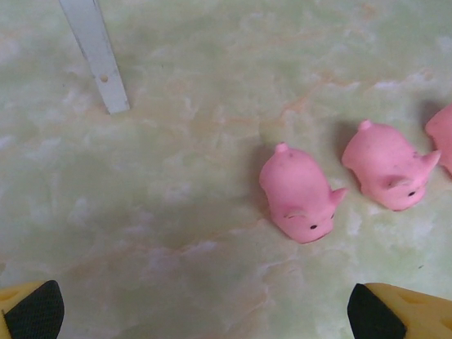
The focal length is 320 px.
Does a 0.029 m forward stroke of the gripper leave the fingertips short of the pink pig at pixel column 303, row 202? Return a boolean.
true

Must the pink pig go left or right to be in the horizontal centre of the picture?
left

